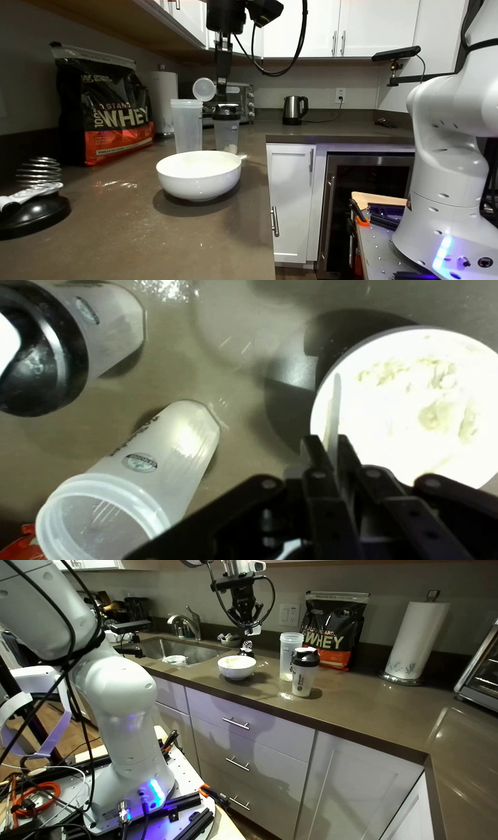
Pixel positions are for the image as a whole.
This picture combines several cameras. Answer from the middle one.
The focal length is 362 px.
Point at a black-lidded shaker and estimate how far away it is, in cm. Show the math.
Location: (45, 348)
Edges: (45, 285), (45, 414)
Size in the image = 414 − 285 = 129 px
Physical size ≈ 8.8 cm
Distance from the camera = focal length × physical size / size in the image = 362 × 8.8 / 129 = 24.7 cm
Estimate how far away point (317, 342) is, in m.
0.35
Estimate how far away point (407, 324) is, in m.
0.33
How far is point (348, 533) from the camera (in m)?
0.09
